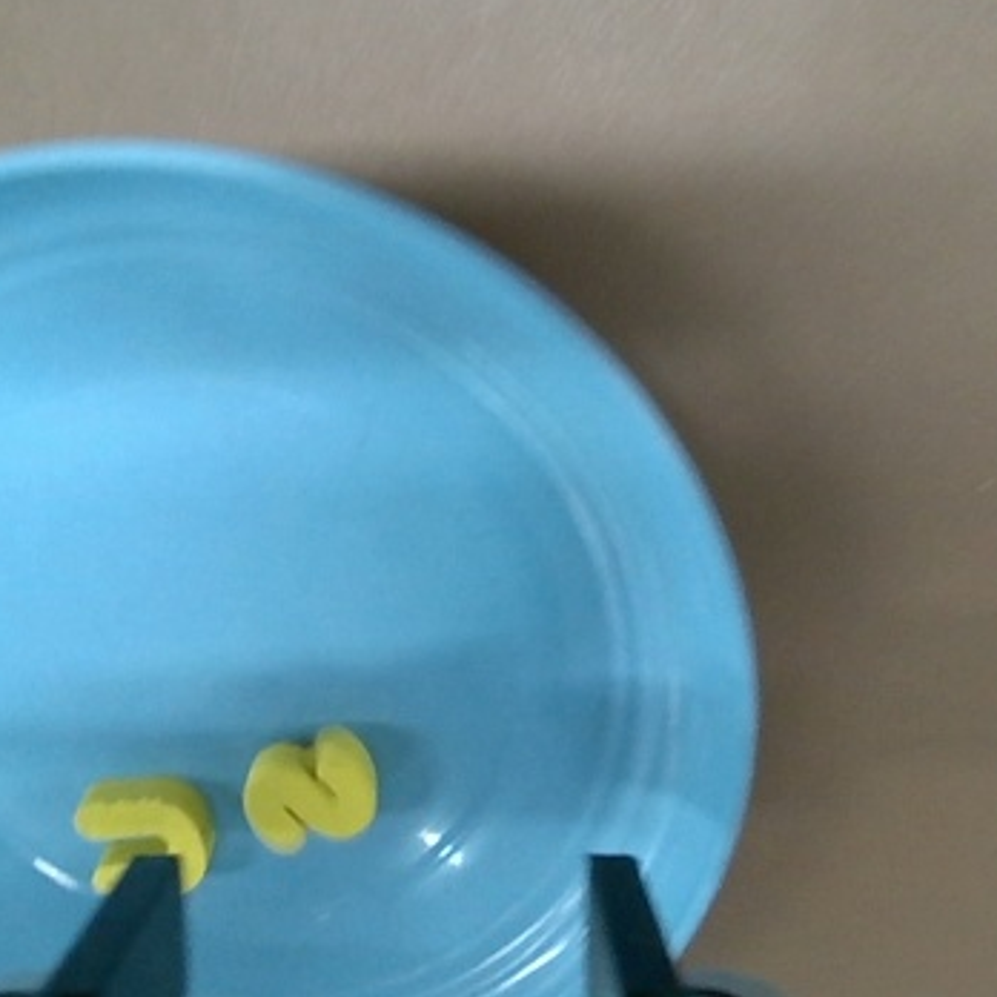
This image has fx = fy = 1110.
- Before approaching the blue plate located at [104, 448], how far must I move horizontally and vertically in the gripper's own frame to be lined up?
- left: 4.9 centimetres; up: 6.7 centimetres
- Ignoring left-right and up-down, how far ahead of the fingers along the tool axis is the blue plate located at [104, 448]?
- 3.1 centimetres
